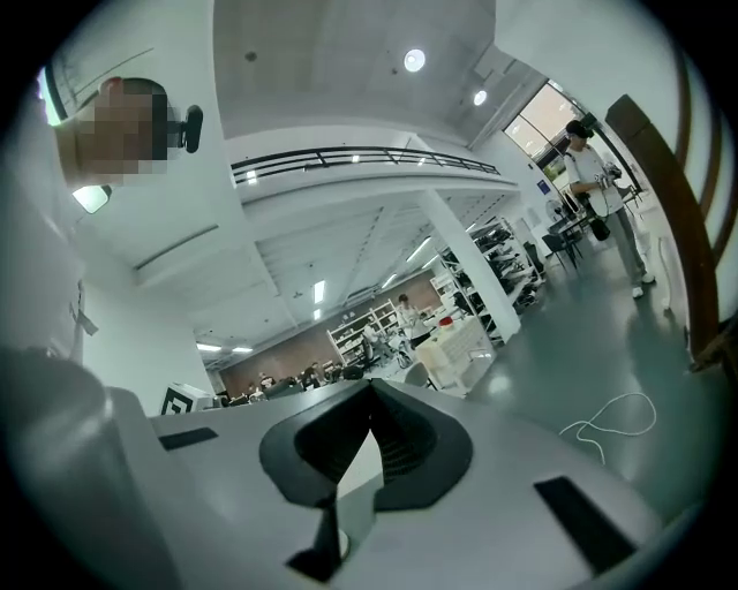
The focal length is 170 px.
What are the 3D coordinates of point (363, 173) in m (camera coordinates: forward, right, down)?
(1.854, -0.041, -1.445)

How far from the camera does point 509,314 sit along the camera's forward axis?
76.51 inches

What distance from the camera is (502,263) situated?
98.80 inches

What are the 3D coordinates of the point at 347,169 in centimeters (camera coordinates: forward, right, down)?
(179.5, -23.0, -145.5)

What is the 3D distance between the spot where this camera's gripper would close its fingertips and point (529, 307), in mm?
3449

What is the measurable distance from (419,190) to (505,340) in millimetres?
2452

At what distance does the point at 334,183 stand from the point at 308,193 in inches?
13.65

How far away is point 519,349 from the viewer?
1.548m

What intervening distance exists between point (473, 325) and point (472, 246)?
43.39 inches

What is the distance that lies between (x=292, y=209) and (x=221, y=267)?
1306 millimetres

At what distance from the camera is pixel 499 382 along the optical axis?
132.1 cm

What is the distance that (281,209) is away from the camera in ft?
4.831

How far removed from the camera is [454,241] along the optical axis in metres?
2.231

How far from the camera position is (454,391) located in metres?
2.097

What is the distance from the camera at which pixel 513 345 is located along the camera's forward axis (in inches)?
67.25

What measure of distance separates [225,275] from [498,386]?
3.452 metres

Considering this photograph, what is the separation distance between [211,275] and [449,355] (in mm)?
3198

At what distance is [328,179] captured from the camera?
1673 mm

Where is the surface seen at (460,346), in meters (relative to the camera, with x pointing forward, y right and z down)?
(2.023, 1.192, 0.675)
